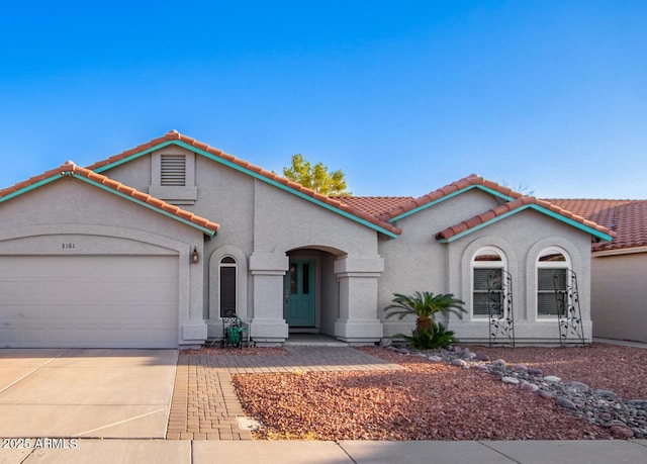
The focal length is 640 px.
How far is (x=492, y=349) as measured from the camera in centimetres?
1606

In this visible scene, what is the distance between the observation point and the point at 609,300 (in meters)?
19.2

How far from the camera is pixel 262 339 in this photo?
1559cm

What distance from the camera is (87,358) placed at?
12.8m

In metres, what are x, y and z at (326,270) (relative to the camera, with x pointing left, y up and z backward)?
(-0.07, -1.11, -18.45)

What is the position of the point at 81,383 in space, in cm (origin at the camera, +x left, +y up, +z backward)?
(378, -237, -998)

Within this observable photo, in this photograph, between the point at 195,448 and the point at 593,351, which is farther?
the point at 593,351

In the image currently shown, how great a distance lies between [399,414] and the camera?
27.2 feet

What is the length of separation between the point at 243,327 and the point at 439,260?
544 centimetres

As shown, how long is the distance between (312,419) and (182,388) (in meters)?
2.67

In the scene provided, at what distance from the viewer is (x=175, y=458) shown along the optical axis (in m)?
6.42

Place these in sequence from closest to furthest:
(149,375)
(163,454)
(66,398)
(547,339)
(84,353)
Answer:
(163,454)
(66,398)
(149,375)
(84,353)
(547,339)

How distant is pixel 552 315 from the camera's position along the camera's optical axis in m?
16.9

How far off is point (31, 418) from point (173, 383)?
268cm

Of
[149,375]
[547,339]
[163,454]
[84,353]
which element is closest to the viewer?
[163,454]

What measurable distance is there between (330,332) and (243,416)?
975cm

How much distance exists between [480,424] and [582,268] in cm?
1016

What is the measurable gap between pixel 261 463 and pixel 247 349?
864 centimetres

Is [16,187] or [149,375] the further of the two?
[16,187]

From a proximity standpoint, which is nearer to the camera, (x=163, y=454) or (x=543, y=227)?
(x=163, y=454)

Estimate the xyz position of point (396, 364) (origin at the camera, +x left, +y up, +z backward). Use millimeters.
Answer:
(-1481, -2675, -12922)

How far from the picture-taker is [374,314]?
16141mm

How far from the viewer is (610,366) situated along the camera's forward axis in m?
13.3
